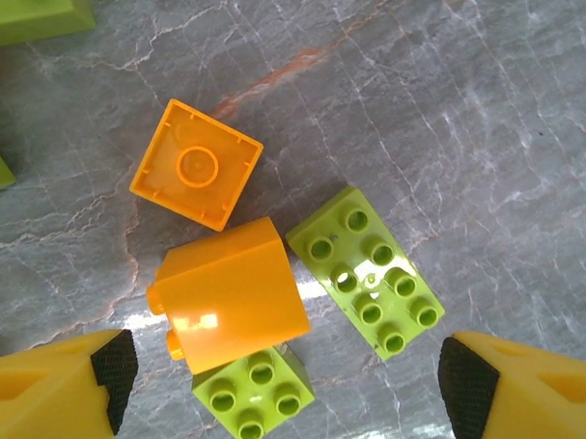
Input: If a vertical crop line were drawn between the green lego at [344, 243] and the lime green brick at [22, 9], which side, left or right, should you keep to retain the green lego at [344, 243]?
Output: right
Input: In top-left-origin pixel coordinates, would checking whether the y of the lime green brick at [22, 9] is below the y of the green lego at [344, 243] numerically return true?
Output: yes
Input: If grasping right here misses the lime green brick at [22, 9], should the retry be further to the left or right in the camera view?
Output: left
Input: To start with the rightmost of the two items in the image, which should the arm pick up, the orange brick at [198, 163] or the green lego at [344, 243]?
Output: the green lego
